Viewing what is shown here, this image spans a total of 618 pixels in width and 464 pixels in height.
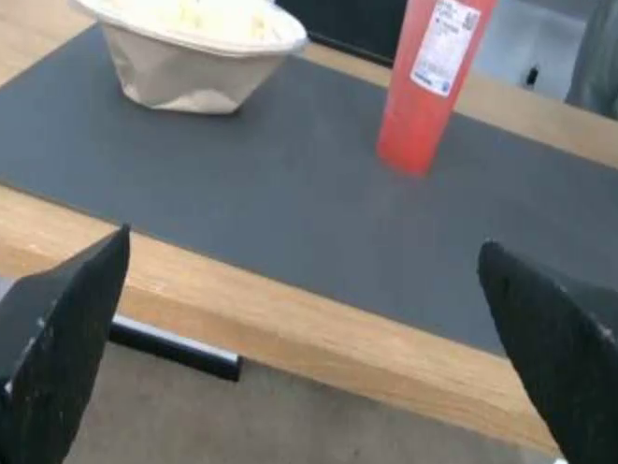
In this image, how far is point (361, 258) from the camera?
34.0 centimetres

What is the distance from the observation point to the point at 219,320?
0.266 meters

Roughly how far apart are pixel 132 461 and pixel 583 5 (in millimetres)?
2989

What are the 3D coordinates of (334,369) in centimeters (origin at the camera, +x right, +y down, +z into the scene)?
(1.4, 6.3, 28.0)

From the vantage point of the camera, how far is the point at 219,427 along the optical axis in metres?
1.205

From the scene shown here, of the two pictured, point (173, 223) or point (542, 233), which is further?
point (542, 233)

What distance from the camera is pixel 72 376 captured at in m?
0.093

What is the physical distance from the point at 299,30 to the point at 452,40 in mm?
134

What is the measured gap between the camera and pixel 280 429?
125.4 cm

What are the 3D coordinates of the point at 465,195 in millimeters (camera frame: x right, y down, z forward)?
(149, -26, 463)

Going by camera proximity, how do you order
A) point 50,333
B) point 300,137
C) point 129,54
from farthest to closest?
point 300,137
point 129,54
point 50,333

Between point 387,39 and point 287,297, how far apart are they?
46.7 cm

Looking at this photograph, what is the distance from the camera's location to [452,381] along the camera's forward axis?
28.5 centimetres

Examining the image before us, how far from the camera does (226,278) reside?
0.283 meters

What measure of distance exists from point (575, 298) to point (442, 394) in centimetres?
19.7

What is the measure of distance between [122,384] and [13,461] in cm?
125.0

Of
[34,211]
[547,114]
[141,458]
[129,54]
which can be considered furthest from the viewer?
[141,458]

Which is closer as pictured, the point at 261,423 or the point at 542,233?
the point at 542,233

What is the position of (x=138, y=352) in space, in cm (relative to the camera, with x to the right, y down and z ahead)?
(-49.8, 26.1, 127.5)

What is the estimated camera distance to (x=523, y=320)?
0.371ft

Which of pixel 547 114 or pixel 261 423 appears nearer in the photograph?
pixel 547 114

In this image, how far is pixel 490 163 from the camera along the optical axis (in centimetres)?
54.2

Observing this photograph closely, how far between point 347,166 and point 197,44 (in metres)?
0.160
